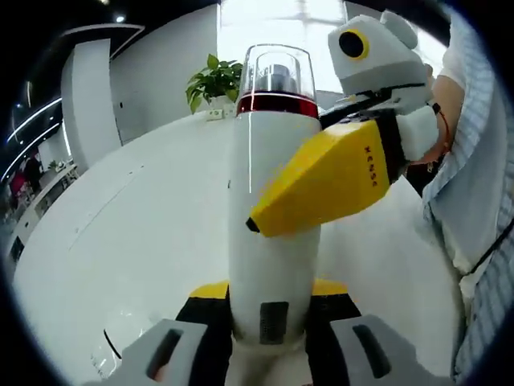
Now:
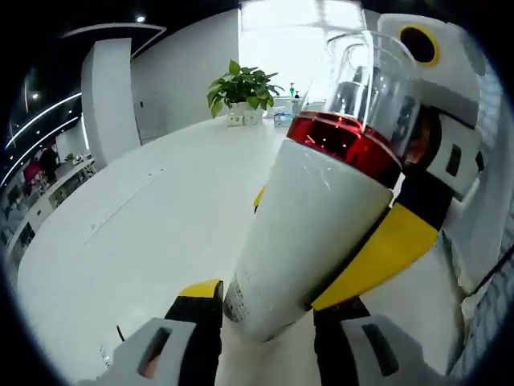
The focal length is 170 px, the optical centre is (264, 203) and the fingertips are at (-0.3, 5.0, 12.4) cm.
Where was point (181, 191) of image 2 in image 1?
[161, 187]
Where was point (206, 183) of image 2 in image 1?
[186, 177]
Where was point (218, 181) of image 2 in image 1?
[199, 174]
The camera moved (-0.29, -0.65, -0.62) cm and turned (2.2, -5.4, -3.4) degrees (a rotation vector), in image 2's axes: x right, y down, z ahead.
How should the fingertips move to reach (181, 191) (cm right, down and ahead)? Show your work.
Match in image 1: (161, 187)
Lens distortion: too large to triangulate
Depth ≈ 27.8 cm
Right of the camera ≈ -14.9 cm
Down from the camera ≈ -2.1 cm
Offset = (right, down, depth) − fingertips = (-14.9, -2.1, 27.8) − (-0.3, 5.0, 12.4) = (-14.6, -7.1, 15.4) cm
Is that point where the fingertips would close? no
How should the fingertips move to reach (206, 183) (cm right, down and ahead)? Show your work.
Match in image 1: (186, 177)
Lens distortion: small
Without the rotation = (186, 177) rotated by (-2.2, 5.4, 3.4) degrees = (206, 181)
Shift in y = 181 − 183 = -2 px, too small to triangulate
Depth ≈ 29.5 cm
Right of the camera ≈ -10.6 cm
Down from the camera ≈ -3.6 cm
Offset = (right, down, depth) − fingertips = (-10.6, -3.6, 29.5) − (-0.3, 5.0, 12.4) = (-10.3, -8.6, 17.1) cm
Is that point where the fingertips would close? no
